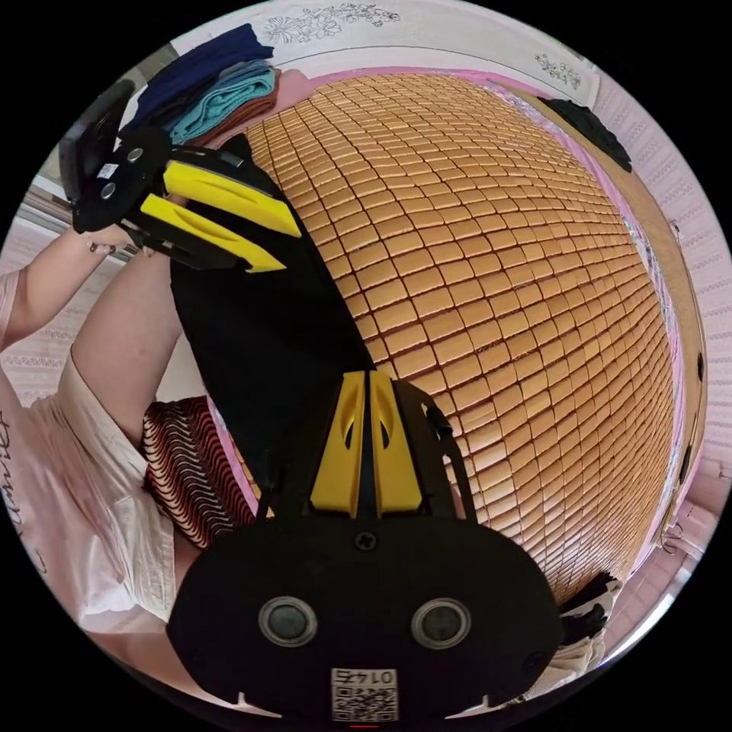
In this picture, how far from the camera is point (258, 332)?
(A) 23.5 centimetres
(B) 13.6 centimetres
(A)
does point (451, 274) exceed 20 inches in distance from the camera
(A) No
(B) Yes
(A)
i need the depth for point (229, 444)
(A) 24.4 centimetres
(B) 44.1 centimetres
(A)
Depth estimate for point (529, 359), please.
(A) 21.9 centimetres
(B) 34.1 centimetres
(A)
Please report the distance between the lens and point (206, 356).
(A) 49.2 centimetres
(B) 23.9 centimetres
(B)
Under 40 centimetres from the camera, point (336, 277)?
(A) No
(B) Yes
(B)
